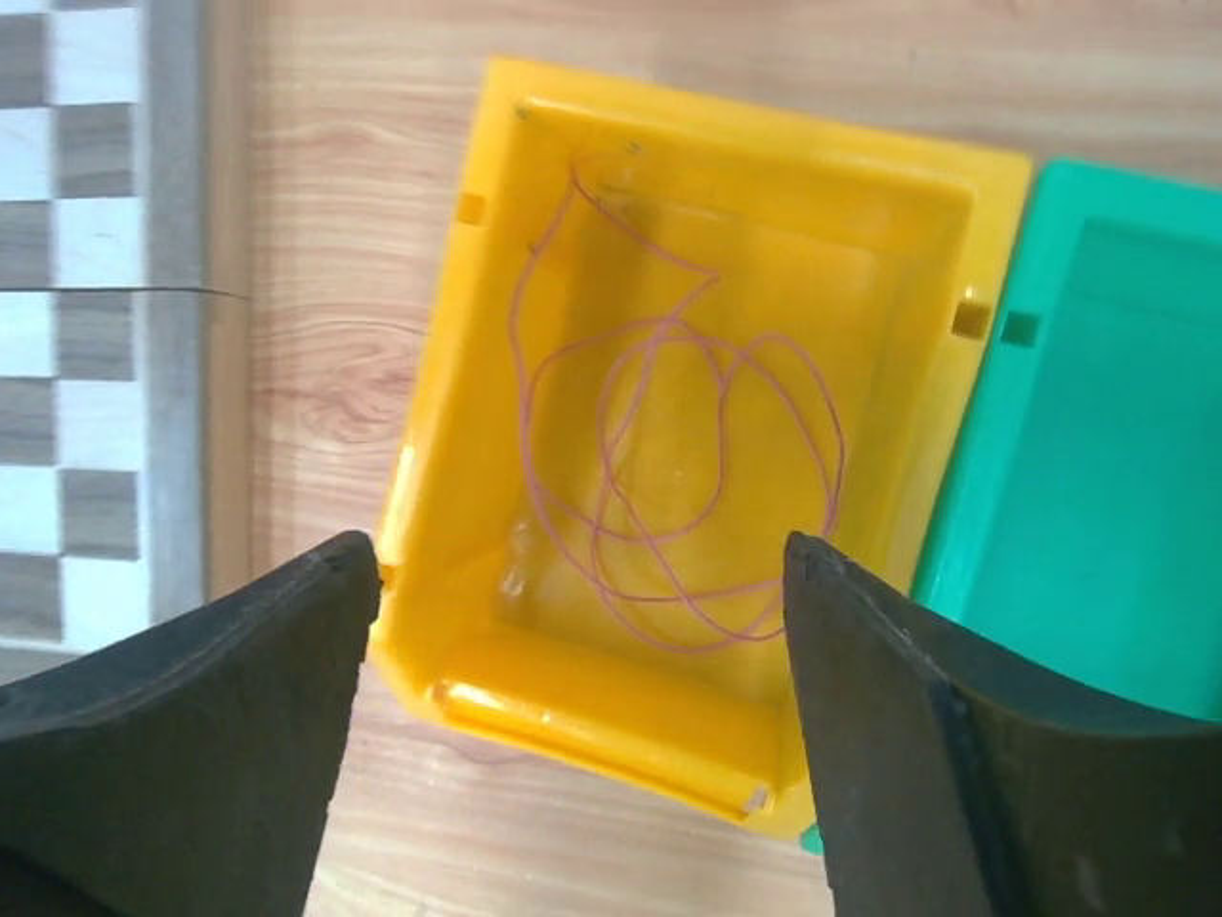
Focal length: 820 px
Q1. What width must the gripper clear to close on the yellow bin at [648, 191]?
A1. ~4.6 in

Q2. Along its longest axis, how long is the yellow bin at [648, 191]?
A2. ~6.8 in

